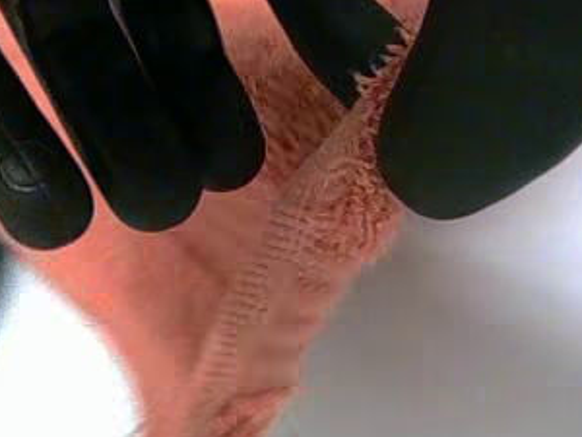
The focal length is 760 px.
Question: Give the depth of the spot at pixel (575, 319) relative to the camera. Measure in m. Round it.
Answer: 0.25 m

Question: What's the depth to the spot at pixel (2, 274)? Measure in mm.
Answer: 346 mm

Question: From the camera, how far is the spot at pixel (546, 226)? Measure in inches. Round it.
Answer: 10 in

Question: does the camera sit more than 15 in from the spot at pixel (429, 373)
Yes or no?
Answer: no

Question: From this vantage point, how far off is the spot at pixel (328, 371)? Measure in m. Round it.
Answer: 0.27 m

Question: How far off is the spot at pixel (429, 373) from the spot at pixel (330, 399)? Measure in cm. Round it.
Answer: 3 cm

